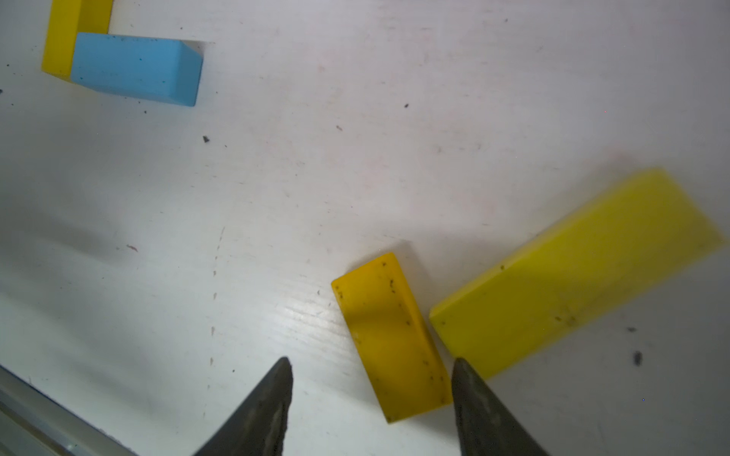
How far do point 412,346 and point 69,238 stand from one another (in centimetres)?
23.2

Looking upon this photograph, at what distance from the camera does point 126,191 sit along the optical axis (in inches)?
6.24

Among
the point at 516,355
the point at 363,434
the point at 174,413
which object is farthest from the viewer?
the point at 174,413

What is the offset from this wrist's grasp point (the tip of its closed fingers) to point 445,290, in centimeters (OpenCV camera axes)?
(3.3, -2.5, 1.5)

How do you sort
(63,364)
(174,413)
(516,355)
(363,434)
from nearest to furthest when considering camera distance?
(516,355)
(363,434)
(174,413)
(63,364)

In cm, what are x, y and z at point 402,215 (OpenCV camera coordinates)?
(1.6, -0.4, 11.4)

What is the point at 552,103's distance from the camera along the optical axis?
99 millimetres

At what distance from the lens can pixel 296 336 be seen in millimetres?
129

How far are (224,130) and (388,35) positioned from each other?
0.315ft

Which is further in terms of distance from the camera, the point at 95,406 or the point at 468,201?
the point at 95,406

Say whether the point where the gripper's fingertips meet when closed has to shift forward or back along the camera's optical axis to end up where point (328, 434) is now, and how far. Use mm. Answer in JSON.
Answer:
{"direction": "forward", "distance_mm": 31}

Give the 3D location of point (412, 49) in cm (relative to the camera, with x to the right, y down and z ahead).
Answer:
(2.0, -7.2, 11.3)

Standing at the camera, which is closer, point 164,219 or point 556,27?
point 556,27

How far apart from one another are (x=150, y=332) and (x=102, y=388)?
5.8cm

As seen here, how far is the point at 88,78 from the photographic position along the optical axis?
151 millimetres

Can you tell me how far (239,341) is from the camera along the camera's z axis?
0.14 meters

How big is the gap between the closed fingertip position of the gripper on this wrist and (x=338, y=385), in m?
0.04

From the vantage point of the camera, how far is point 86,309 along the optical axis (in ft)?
0.55

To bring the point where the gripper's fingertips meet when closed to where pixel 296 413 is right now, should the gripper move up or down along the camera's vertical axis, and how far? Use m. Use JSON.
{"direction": "down", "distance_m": 0.038}

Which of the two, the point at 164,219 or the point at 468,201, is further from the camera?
the point at 164,219

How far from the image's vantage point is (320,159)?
0.12m

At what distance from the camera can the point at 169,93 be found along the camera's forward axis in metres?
0.14

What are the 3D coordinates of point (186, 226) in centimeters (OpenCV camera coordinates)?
(-10.3, 0.0, 14.6)

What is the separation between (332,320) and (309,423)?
0.05 meters

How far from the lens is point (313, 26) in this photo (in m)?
0.13

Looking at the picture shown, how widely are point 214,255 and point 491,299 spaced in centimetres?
13.8

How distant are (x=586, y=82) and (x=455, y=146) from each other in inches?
1.99
